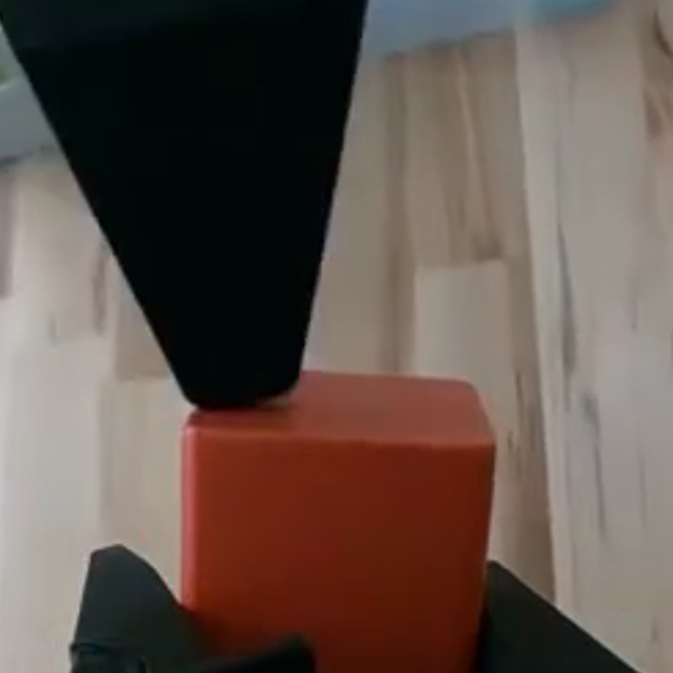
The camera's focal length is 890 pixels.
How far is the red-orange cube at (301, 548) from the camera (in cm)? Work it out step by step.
True size ≈ 2.9 cm
Edge pixels: (183, 544), (485, 556)
Apparent size = √((485 - 183)² + (556 - 544)²) = 302 px
Depth = focal length × true size / apparent size = 890 × 2.9 / 302 = 8.5 cm
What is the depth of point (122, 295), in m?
0.368
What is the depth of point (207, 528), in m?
0.086
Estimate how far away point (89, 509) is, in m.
0.354
